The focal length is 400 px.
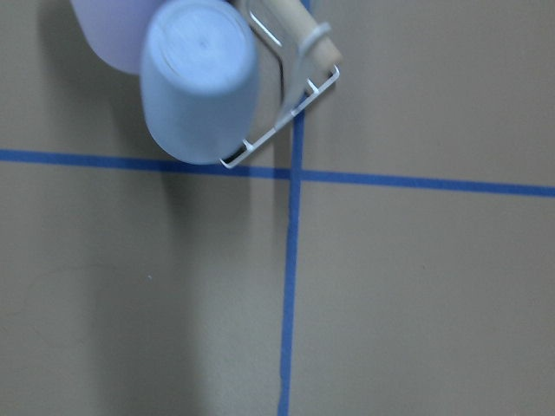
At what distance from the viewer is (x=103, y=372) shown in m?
0.351

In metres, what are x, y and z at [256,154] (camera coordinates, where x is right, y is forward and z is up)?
(-0.019, 0.361, 0.047)

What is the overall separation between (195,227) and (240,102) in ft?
0.549

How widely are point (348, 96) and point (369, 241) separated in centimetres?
13.5

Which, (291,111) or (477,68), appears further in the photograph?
(477,68)

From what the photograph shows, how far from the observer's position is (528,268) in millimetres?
385

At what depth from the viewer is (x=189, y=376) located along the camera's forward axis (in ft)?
1.173

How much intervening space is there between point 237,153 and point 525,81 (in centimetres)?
28.6

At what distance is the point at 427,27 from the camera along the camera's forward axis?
1.227 ft

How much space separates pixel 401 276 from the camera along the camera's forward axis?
37.4 centimetres

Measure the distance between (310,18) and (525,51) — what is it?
0.981ft

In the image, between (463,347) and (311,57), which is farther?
(463,347)

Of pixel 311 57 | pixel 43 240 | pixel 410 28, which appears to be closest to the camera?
pixel 311 57

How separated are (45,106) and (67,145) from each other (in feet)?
0.125

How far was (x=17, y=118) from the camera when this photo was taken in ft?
1.126

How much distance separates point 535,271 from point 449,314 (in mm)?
95

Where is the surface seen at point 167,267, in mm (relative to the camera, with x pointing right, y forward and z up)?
(-98, 355, -54)

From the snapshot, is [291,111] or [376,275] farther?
[376,275]

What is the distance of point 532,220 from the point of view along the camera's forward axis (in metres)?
0.385

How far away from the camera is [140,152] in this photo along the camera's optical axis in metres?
0.353

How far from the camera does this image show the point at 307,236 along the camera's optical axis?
366 millimetres

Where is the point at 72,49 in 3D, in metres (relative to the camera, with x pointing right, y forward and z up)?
(-0.178, 0.347, 0.136)

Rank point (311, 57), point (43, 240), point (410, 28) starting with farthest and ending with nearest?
point (410, 28) → point (43, 240) → point (311, 57)
